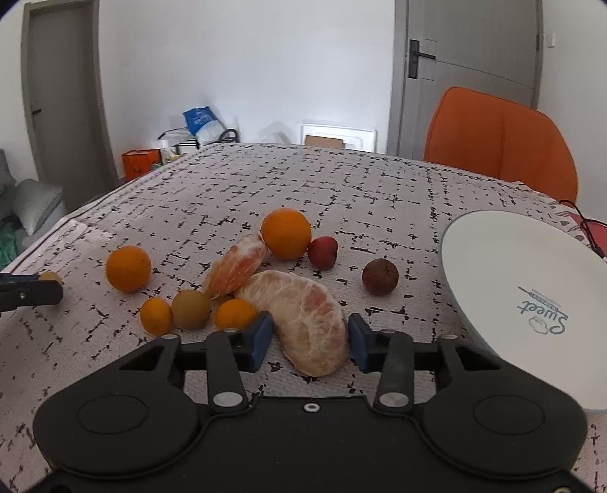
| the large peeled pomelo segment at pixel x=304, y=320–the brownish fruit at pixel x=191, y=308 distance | 7 centimetres. |
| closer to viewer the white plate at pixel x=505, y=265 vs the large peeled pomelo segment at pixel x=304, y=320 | The large peeled pomelo segment. |
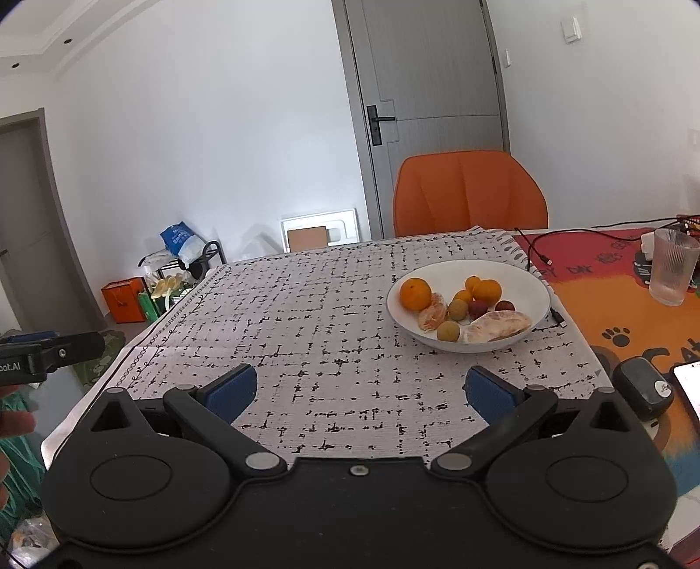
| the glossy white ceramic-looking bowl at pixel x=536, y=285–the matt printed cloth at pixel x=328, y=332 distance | 28 centimetres. |
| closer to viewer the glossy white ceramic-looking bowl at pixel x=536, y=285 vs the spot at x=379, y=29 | The glossy white ceramic-looking bowl at pixel x=536, y=285. |
